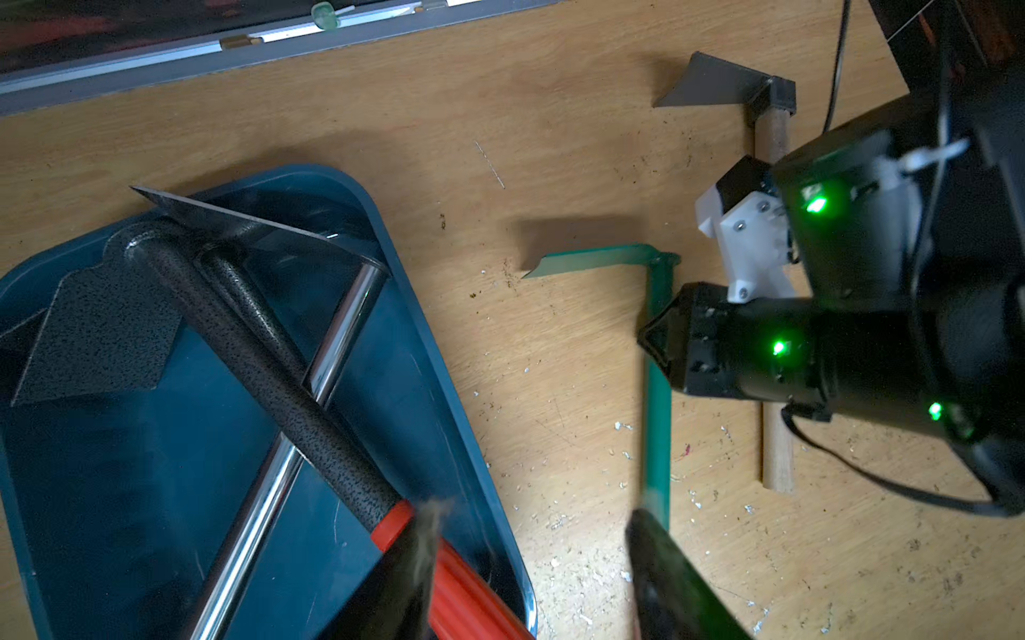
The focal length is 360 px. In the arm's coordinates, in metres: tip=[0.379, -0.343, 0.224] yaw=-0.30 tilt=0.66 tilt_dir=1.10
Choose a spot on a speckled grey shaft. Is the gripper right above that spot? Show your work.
Speckled grey shaft: at (158, 252)
Going straight down, the gripper lands at: (488, 434)
Offset right in the picture ≈ -0.211 m
Offset up in the picture ≈ 0.113 m
Picture right, in the arm's axes = (cos(yaw), sin(yaw)) = (cos(-0.30), sin(-0.30)) = (0.955, -0.296)
Picture up, in the arm's axes = (-sin(yaw), cos(yaw)) = (0.296, 0.955)
Move = offset right × picture right + offset up × picture up = -0.211 × (0.955, -0.296) + 0.113 × (0.296, 0.955) = (-0.168, 0.170) m
New position = tip + move = (0.379, -0.343) + (-0.168, 0.170) = (0.211, -0.173) m
Length of the move = √((-0.168)² + 0.170²) = 0.239 m
Lined up (within 0.02 m)? 0.239 ≥ 0.02, so no
